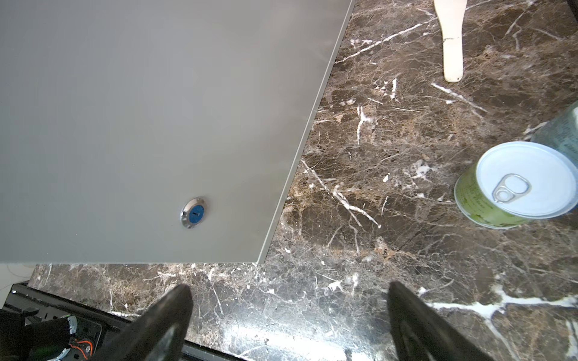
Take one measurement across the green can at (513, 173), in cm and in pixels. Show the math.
Actual size ≈ 7.7 cm
Opposite edges: (506, 143), (526, 222)
Size in the image = √((526 − 506)² + (222 − 143)²) = 81 px
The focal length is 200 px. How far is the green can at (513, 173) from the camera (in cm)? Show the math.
Distance from the camera = focal length × actual size ÷ size in the image = 200 × 7.7 ÷ 81 = 19.0 cm
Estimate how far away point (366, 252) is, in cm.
28.0
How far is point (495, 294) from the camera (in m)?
0.22
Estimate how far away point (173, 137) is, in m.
0.15
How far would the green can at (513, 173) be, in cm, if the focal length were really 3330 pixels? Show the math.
Distance from the camera = focal length × actual size ÷ size in the image = 3330 × 7.7 ÷ 81 = 316.6 cm
